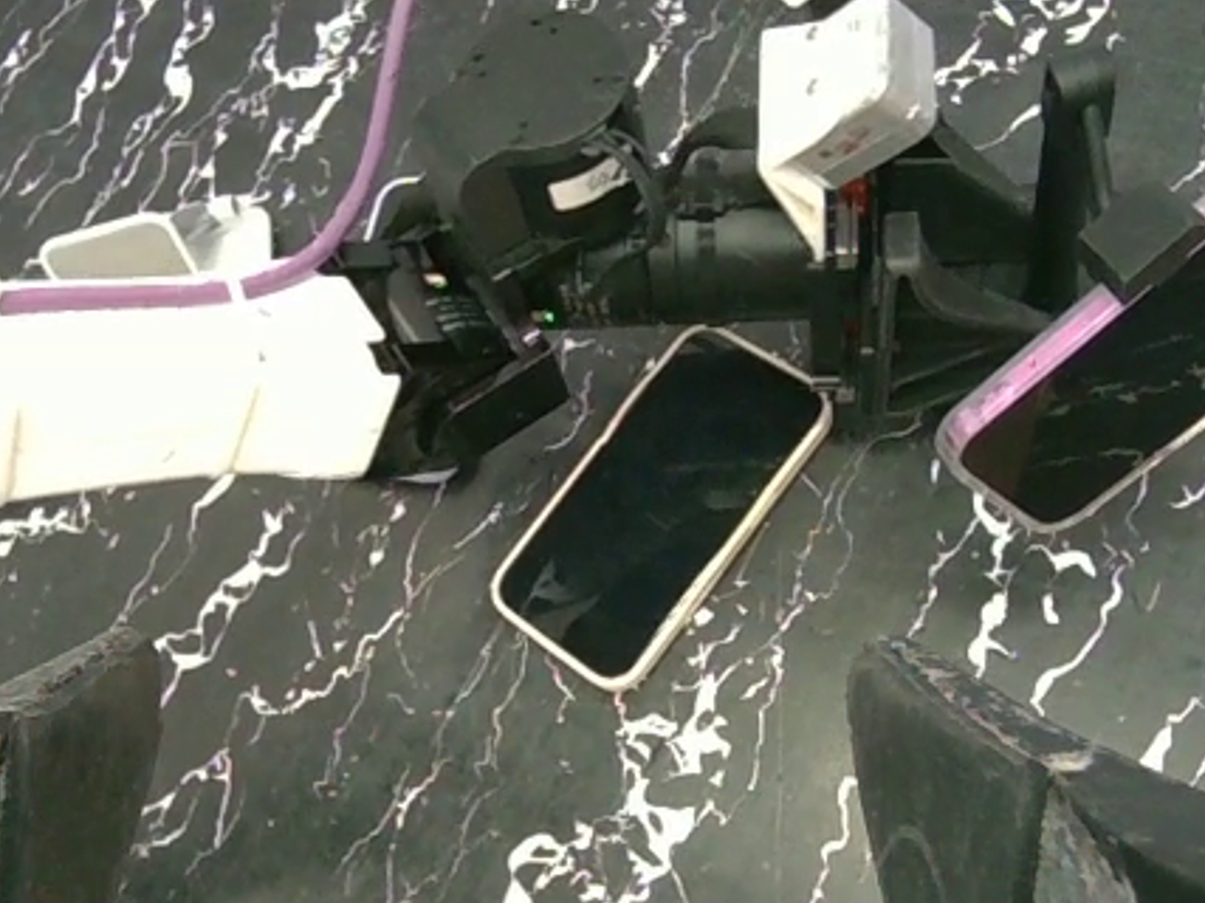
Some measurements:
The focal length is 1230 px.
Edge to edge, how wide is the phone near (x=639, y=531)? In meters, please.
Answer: 0.077 m
